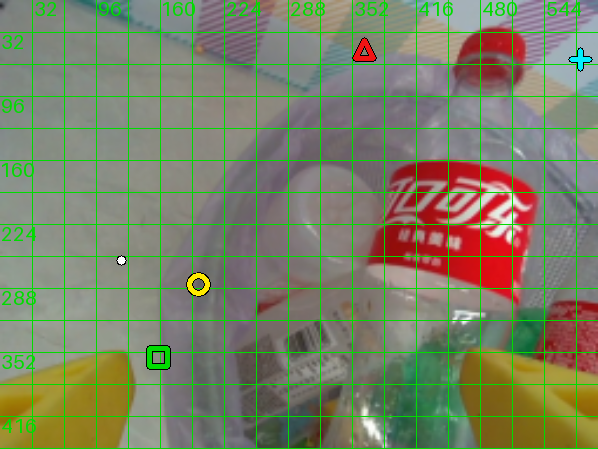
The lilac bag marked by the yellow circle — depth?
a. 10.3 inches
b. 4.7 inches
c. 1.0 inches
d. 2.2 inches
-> b
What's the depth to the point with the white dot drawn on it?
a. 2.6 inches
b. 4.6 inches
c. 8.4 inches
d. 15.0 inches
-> d
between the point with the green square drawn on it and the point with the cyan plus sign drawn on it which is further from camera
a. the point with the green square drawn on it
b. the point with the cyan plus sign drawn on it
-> b
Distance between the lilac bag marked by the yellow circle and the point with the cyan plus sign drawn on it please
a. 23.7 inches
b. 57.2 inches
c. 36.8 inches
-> a
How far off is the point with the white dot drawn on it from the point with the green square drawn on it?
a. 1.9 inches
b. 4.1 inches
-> b
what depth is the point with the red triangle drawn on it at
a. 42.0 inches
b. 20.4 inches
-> b
